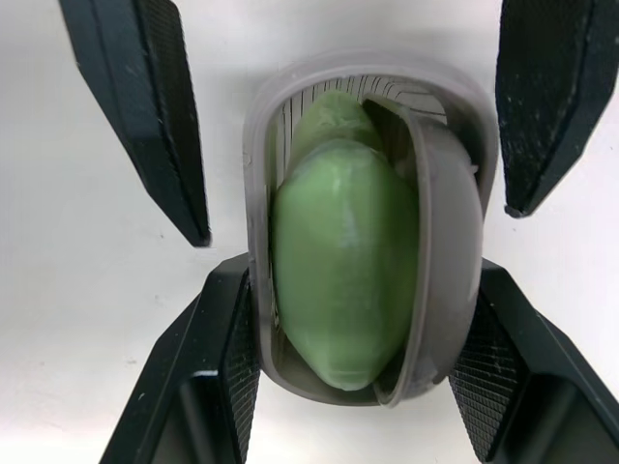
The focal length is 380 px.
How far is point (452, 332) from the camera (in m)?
0.06
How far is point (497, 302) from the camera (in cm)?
6.6
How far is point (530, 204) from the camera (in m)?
0.07
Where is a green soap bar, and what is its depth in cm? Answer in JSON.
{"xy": [344, 221], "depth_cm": 5.8}
